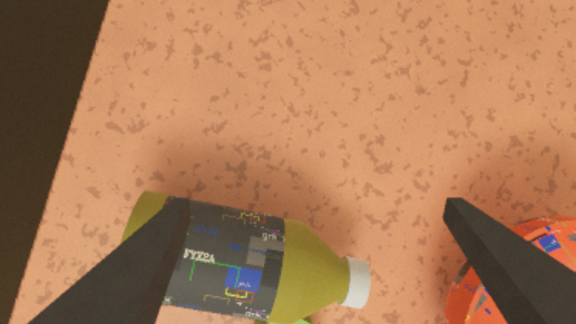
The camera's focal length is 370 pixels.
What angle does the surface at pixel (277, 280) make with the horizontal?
approximately 7 deg
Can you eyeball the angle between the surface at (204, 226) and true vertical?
approximately 43 deg
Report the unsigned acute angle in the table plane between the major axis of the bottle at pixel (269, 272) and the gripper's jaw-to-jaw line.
approximately 13 deg
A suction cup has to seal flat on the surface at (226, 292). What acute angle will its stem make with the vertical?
approximately 16 deg
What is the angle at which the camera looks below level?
approximately 81 deg
